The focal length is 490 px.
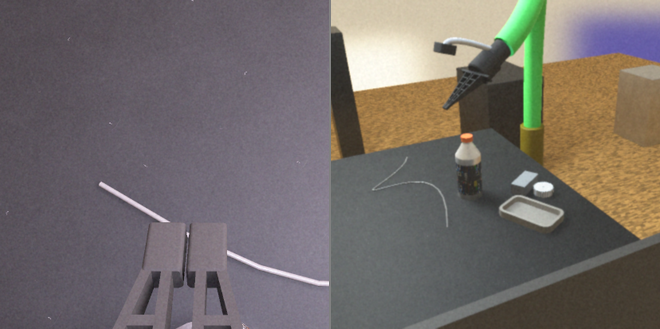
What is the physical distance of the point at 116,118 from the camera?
421mm

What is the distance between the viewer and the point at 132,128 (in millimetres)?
416

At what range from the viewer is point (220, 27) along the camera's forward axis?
1.418 ft

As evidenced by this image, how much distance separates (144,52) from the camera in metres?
0.435

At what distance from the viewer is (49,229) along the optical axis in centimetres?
40.1

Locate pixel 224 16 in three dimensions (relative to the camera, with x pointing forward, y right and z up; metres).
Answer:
(0.435, 0.053, 0.132)

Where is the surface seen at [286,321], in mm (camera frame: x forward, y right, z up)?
(353, 90, -117)

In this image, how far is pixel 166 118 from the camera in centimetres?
41.4

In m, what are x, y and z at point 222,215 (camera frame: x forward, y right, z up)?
(0.383, 0.045, -0.040)

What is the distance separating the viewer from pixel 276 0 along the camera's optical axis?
17.01 inches

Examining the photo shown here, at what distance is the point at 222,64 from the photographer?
42.1 cm

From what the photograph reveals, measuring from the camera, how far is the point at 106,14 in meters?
0.452
